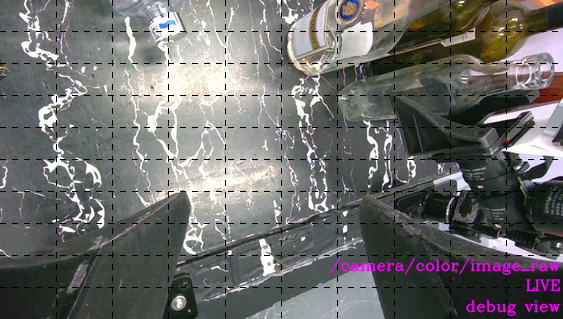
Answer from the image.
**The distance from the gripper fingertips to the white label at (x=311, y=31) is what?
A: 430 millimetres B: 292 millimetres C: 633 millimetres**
B

